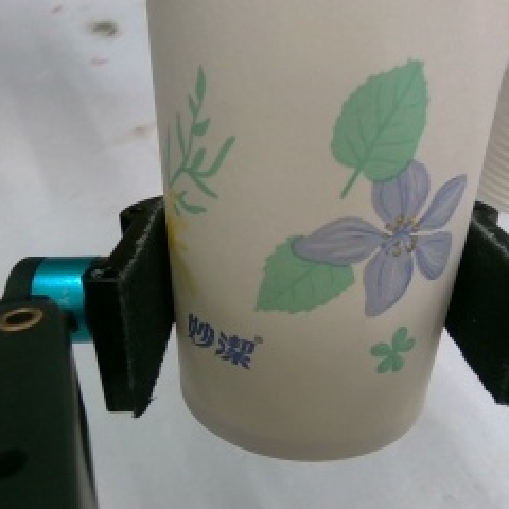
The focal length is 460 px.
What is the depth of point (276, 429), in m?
0.089
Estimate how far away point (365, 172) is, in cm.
7.0
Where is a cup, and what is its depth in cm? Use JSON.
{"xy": [317, 213], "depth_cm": 7.3}
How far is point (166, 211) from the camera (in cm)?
9.1
